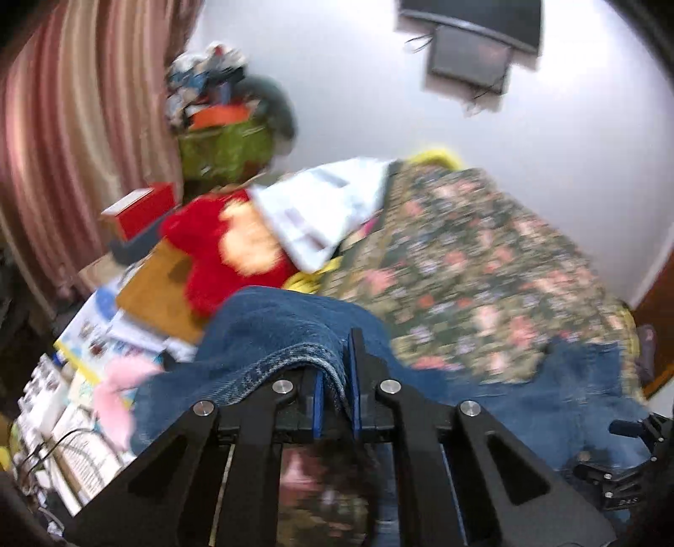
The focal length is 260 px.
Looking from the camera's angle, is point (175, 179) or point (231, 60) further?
point (175, 179)

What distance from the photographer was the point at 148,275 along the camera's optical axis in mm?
431

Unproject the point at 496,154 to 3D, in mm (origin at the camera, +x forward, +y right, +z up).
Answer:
(1120, 876, 643)

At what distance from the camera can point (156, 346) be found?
1.218 ft

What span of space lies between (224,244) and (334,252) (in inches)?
7.18

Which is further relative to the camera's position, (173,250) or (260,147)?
(260,147)

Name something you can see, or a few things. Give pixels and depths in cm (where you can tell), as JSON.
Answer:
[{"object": "pink curtain", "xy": [63, 126]}, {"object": "dark screen", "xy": [484, 15]}, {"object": "jacket", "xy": [269, 328]}, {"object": "red plush toy", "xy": [219, 252], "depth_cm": 37.8}]

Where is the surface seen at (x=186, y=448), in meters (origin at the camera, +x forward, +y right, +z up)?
(0.047, -0.040, -0.047)

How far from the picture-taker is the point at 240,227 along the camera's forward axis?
0.41m

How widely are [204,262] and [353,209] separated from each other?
0.32 m

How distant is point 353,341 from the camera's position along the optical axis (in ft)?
0.34

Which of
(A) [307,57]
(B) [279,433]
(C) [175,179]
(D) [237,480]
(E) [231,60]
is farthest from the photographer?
(C) [175,179]

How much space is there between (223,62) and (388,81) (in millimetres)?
908

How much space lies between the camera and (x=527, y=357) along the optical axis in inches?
11.22

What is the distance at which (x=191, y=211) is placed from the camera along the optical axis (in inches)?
15.67

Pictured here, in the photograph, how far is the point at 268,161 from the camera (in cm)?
151.5

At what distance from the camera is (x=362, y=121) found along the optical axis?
4.187ft

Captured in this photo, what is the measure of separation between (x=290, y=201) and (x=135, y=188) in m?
1.27
